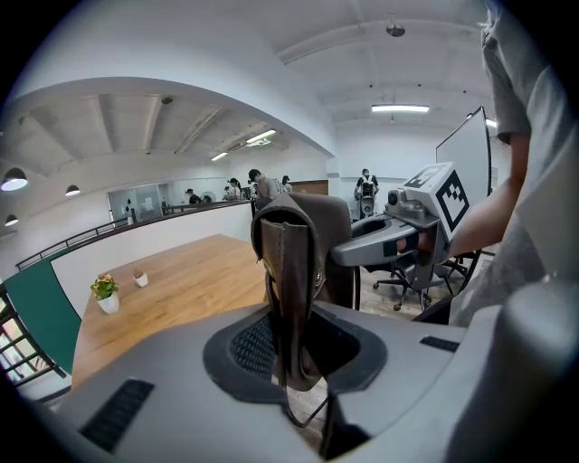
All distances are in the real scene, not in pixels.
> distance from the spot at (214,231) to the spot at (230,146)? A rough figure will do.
5.2 meters
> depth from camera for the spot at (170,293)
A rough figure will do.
0.4 meters
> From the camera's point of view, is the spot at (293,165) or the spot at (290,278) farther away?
The spot at (293,165)
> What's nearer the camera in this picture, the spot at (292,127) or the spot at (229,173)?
The spot at (292,127)
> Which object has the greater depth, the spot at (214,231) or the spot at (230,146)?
The spot at (230,146)
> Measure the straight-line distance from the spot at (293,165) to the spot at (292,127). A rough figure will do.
2.9 meters
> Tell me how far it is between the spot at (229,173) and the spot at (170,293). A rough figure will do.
7.1 meters
